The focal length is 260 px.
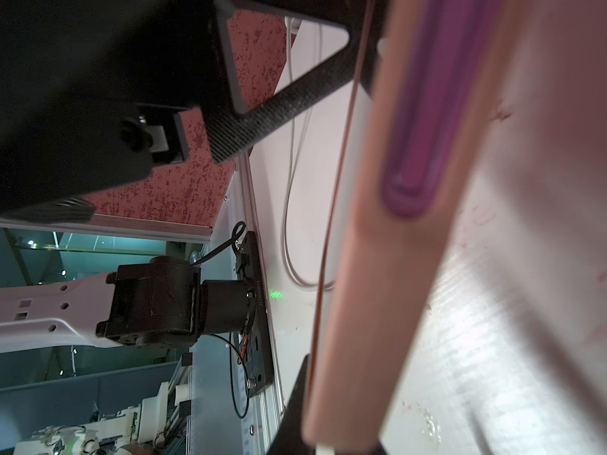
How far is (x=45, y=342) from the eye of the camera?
253mm

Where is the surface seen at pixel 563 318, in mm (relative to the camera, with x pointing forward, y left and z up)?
(87, -96, -31)

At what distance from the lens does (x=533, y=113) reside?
3.99 inches

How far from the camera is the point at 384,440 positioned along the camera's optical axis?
5.99 inches

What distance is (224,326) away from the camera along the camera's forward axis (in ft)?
1.057

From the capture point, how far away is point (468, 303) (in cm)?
11.8

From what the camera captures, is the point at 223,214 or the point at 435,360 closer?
the point at 435,360

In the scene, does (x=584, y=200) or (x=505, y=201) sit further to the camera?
(x=505, y=201)

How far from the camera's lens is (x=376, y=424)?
0.035 metres

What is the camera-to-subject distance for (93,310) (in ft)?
0.862

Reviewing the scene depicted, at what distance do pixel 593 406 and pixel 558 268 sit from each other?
43 millimetres

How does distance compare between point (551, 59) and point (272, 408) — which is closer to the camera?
point (551, 59)

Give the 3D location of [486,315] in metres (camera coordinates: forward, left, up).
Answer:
(0.110, -0.083, -0.037)

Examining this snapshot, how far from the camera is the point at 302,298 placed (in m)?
0.256

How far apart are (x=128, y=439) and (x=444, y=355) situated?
1.060 metres

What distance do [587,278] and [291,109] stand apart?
0.119m

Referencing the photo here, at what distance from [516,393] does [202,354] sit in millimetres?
654
